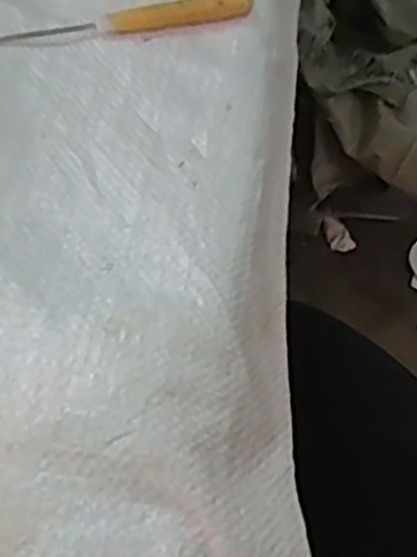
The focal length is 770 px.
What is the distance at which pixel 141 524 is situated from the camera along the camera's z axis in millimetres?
263

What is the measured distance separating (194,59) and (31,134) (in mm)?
90

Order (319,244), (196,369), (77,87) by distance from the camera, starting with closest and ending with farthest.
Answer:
(196,369)
(77,87)
(319,244)

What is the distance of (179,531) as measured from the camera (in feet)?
0.859

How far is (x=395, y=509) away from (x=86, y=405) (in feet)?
1.042

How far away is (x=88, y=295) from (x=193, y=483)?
8.5cm

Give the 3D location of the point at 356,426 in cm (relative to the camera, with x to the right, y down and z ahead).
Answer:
(10.1, 10.1, 52.3)

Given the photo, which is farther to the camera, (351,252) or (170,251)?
(351,252)

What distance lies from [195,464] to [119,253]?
9.5 centimetres

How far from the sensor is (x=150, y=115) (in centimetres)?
36.1

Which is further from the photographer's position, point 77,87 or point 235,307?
point 77,87

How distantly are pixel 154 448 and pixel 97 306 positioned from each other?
0.063 metres

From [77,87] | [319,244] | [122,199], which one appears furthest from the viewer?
[319,244]

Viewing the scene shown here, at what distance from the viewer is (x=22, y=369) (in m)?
0.285

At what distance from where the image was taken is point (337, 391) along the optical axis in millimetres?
525

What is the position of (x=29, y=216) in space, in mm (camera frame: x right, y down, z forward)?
(-77, -27, 328)

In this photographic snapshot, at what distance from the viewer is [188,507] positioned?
10.42 inches

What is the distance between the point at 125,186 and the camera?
0.336 meters

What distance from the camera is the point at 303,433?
54.6cm

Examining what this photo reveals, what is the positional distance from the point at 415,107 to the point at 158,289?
786 mm

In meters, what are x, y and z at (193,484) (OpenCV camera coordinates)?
(-0.005, 0.072, 0.268)

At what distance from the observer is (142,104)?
0.364 m

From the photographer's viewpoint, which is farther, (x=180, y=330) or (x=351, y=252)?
(x=351, y=252)
